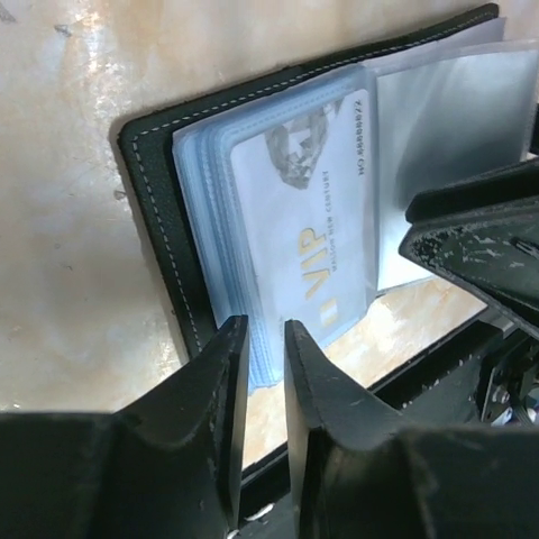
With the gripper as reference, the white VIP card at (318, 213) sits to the right.
